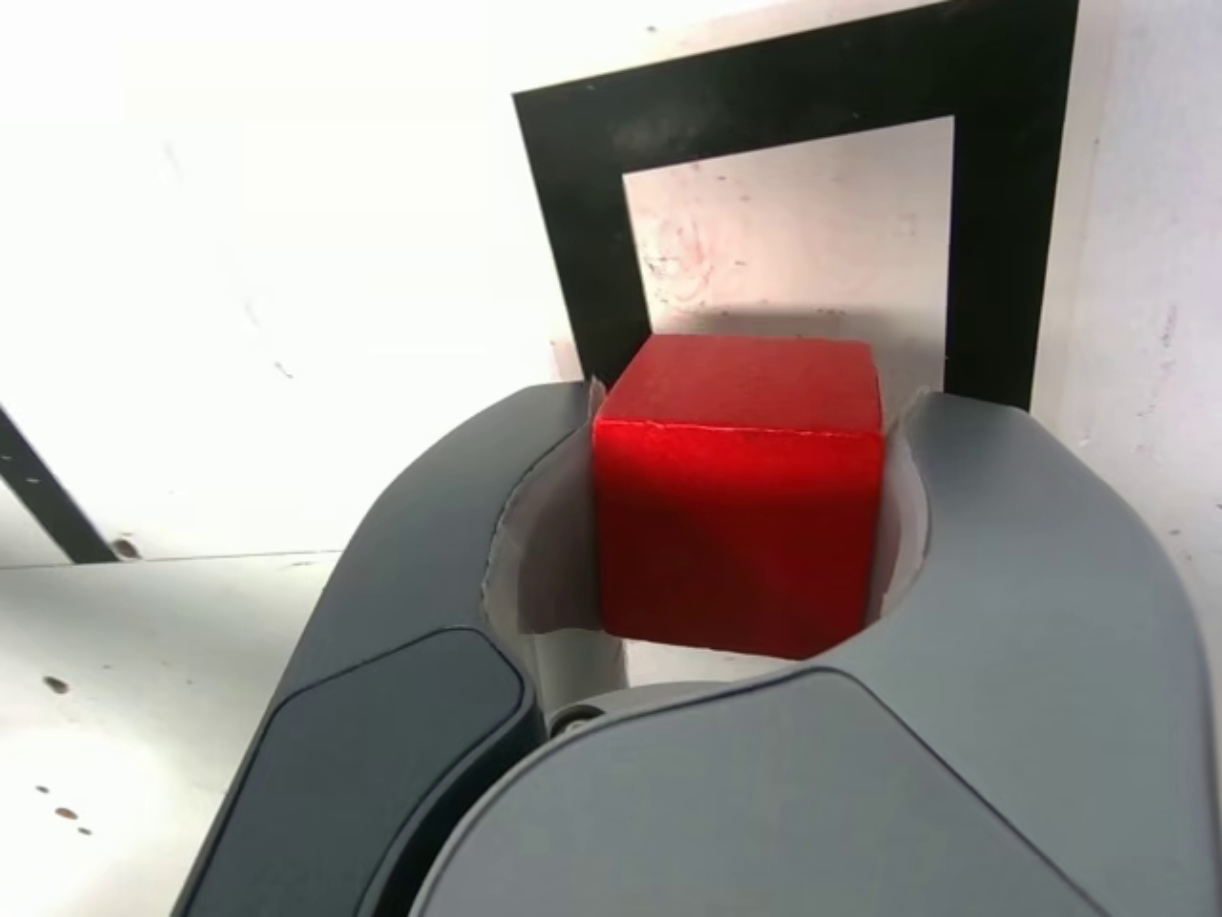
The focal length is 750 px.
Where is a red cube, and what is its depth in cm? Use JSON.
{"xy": [736, 518], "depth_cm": 10.6}
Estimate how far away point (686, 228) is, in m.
0.151
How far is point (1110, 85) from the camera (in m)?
0.126
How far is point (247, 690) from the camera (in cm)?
27.4
